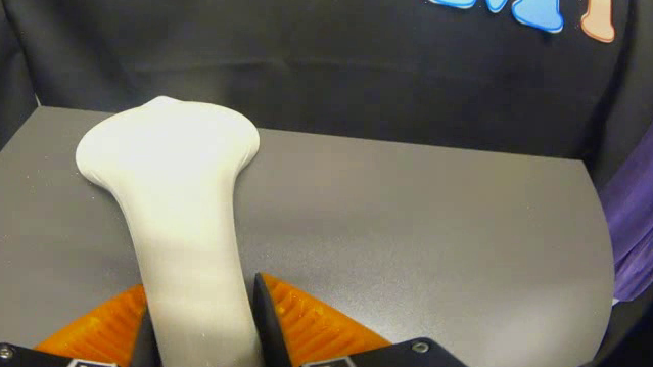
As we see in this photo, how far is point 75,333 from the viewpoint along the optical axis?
0.253 ft

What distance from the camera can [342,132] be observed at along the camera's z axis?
82.8 cm

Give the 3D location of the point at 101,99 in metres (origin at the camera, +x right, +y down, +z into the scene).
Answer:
(-0.533, -0.229, 0.650)

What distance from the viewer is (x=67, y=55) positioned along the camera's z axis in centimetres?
53.9

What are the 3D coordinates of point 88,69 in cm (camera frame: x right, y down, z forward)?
(-53.4, -30.2, 58.4)

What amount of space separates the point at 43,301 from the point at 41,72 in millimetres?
725

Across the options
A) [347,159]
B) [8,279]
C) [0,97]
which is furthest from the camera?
[0,97]

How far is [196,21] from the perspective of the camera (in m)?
0.56

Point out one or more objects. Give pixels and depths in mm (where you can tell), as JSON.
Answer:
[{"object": "white garment steamer", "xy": [185, 221]}, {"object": "grey table", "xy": [426, 241], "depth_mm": 225}]

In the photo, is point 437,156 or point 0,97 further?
point 0,97

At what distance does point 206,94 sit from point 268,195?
0.58 metres

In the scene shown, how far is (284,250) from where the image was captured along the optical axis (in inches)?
7.98

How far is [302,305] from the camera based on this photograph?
12.6cm

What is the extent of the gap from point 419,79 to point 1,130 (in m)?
0.96

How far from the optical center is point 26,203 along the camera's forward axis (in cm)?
17.5

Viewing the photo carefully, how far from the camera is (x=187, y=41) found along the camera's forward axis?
0.59 metres

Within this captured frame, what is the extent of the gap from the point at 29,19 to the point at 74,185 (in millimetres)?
644

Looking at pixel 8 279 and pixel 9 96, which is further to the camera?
pixel 9 96
